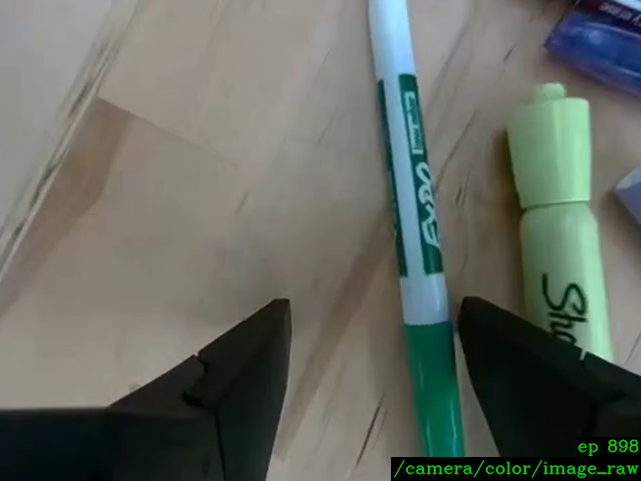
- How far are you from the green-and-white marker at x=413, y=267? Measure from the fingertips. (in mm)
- around 16 millimetres
